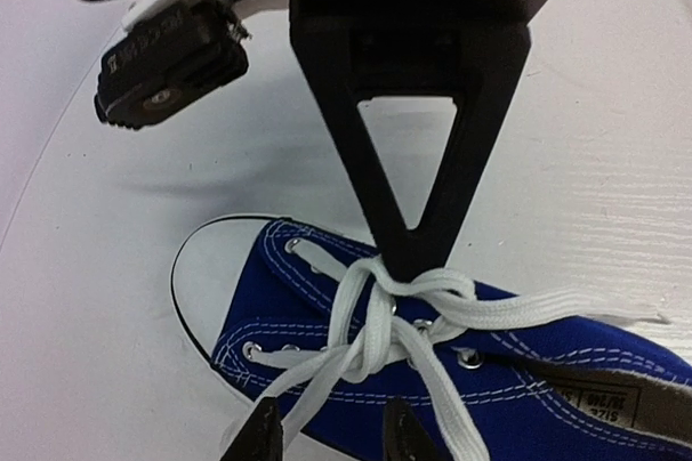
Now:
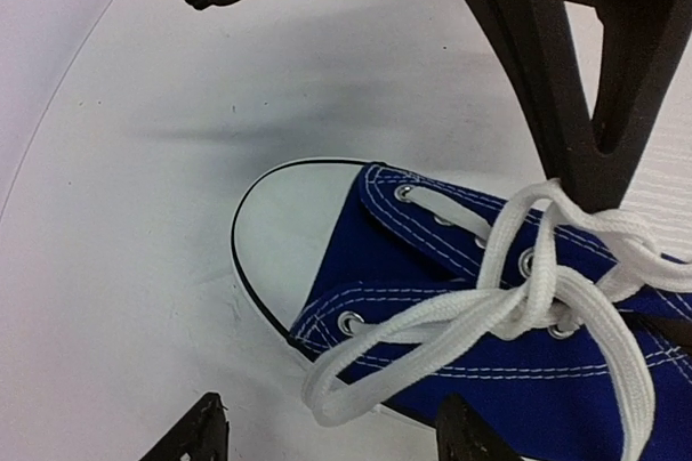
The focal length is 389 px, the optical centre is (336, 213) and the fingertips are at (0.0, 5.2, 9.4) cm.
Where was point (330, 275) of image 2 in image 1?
[237, 312]
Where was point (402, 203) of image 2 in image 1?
[288, 255]
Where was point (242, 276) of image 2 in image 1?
[178, 312]
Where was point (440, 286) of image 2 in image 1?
[318, 323]
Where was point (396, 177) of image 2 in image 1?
[292, 231]
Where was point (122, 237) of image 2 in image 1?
[99, 277]
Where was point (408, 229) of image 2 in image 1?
[288, 277]
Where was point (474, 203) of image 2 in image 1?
[347, 253]
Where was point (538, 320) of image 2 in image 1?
[374, 367]
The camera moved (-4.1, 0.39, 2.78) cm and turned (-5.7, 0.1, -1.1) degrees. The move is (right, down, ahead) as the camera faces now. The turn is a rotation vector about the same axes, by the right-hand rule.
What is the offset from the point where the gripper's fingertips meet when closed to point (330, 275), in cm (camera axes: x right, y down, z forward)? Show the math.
Same point in image 1: (237, 312)
Lens distortion: small
Corrected for the turn = (237, 312) rotated by (5.7, -0.1, 1.1) degrees = (237, 270)
Shift in x = 237 − 330 = -93 px
Pixels from centre = 237 − 336 = -99 px
Depth = (focal length × move right − pixels from centre × move ahead) / shift = (389 × (-4.1) − (-99) × 2.78) / (-93) = (-1594.9 − (-275.22)) / (-93) = -1319.68 / (-93) = 14.2 cm
Right of the camera = (x − centre x) × depth / focal length = (330 − 336) × 14.2 / 389 = -0.2 cm
Down from the camera = (y − centre y) × depth / focal length = (275 − 213) × 14.2 / 389 = 2.3 cm
Offset = (right, down, depth) − fingertips = (-0.2, 2.3, 14.2) − (0.0, 5.2, 9.4) = (-0.2, -2.9, 4.8) cm
Would closing now pinch that exact spot? no
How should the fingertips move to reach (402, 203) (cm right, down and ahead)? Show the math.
Same point in image 1: (288, 255)
Lens distortion: small
Corrected for the turn = (288, 255) rotated by (5.7, -0.1, 1.1) degrees = (287, 215)
Shift in x = 287 − 402 = -115 px
Pixels from centre = 287 − 336 = -49 px
Depth = (focal length × move right − pixels from centre × move ahead) / shift = (389 × (-4.1) − (-49) × 2.78) / (-115) = (-1594.9 − (-136.22)) / (-115) = -1458.68 / (-115) = 12.7 cm
Right of the camera = (x − centre x) × depth / focal length = (402 − 336) × 12.7 / 389 = 2.2 cm
Down from the camera = (y − centre y) × depth / focal length = (203 − 213) × 12.7 / 389 = -0.3 cm
Offset = (right, down, depth) − fingertips = (2.2, -0.3, 12.7) − (0.0, 5.2, 9.4) = (2.2, -5.5, 3.3) cm
Would closing now pinch that exact spot? no
